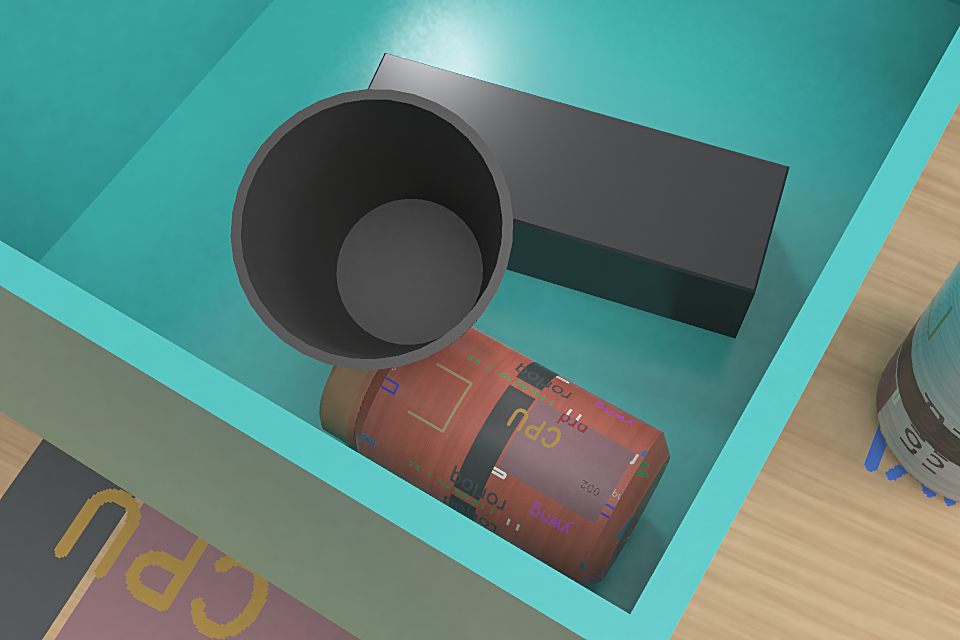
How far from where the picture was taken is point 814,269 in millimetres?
523

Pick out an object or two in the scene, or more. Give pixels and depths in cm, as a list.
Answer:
- block (617, 200): 49.0 cm

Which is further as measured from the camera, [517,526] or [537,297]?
[537,297]

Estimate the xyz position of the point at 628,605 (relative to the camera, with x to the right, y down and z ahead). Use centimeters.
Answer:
(5.4, 10.3, 45.8)

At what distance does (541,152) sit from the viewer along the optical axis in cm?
50.0

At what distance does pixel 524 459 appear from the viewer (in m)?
0.419

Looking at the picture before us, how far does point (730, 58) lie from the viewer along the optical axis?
1.880ft

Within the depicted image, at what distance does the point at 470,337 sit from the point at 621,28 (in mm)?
207

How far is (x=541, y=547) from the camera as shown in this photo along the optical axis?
424 mm

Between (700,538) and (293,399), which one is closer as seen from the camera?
(700,538)

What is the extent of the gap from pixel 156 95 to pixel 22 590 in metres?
0.210

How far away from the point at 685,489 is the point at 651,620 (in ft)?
0.639

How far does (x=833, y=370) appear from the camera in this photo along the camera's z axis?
50.5 centimetres

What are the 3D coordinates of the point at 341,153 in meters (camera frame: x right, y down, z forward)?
(-0.043, -0.052, 0.391)

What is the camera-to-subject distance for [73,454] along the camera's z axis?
478 mm

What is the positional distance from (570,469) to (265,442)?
139 millimetres

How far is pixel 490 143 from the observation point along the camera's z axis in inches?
19.75

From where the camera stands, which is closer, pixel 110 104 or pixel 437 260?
pixel 437 260
